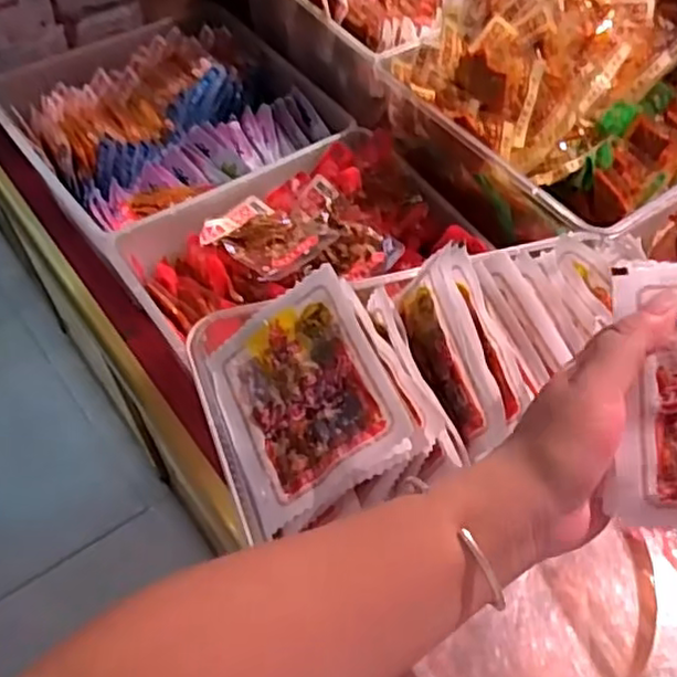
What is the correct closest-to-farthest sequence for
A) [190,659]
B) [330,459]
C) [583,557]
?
[190,659], [330,459], [583,557]

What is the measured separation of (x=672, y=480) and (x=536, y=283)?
18.8cm

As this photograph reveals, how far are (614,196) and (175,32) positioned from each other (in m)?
0.555

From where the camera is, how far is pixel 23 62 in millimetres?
837

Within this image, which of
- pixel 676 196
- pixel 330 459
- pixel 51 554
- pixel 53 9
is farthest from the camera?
pixel 51 554

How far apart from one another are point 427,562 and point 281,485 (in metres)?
0.116

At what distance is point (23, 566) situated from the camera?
5.850 feet

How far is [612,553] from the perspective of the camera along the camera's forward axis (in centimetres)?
50.8

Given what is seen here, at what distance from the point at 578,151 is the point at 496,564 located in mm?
542

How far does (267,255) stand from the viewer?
662 millimetres

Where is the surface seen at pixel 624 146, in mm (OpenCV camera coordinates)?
(265, -176, 668)

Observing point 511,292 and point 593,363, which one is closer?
point 593,363

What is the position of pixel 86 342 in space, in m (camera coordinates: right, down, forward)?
(-0.520, 0.014, 1.563)

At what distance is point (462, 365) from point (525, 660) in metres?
0.221

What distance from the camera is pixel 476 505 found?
0.912 ft

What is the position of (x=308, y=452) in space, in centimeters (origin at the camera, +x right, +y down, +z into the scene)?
(-1.5, 5.9, 37.0)

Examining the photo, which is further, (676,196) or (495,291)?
(676,196)

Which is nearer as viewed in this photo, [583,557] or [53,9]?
[583,557]

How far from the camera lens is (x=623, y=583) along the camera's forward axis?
49.0 cm

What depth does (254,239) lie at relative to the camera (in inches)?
26.56

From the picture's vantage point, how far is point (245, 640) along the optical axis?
26.6cm

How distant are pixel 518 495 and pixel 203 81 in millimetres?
694

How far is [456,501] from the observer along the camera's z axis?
28.0 centimetres
